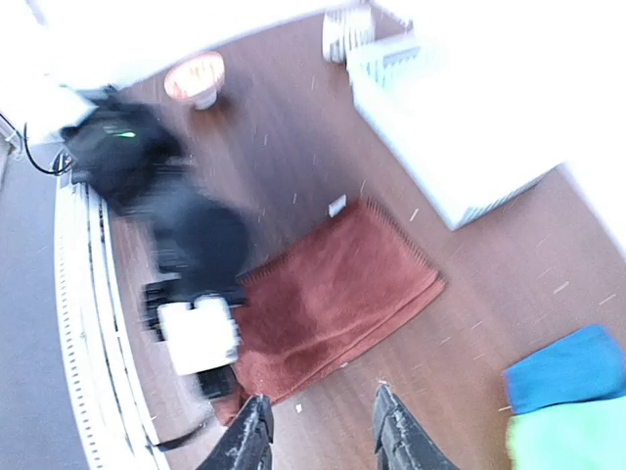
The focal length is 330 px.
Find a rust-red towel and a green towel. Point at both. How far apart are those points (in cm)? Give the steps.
Rust-red towel: at (355, 279), depth: about 39.4 cm
Green towel: at (574, 436), depth: about 22.2 cm
Gap in the image plane: about 26.4 cm
Depth gap = 39.4 - 22.2 = 17.2 cm
Total distance = sqrt(gap in the image plane^2 + depth gap^2) = sqrt(26.4^2 + 17.2^2) = 31.5 cm
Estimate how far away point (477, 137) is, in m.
0.472
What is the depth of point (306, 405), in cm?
33.2
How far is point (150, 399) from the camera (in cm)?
34.2
